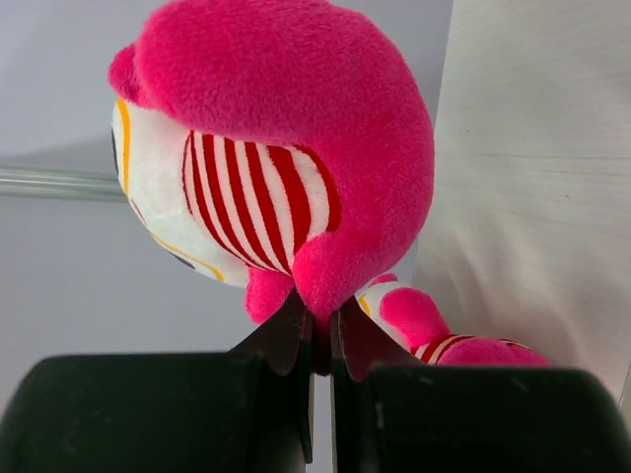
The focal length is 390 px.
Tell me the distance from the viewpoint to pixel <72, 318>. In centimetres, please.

Approx. 47.7 centimetres

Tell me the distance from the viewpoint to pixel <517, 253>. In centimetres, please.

Approx. 24.1 centimetres

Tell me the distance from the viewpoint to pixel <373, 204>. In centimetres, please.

Approx. 10.8 centimetres

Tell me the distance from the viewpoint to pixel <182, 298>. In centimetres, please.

Approx. 51.6 centimetres

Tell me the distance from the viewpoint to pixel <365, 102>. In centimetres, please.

Approx. 10.2 centimetres

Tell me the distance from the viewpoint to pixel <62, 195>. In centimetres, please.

Approx. 54.9 centimetres

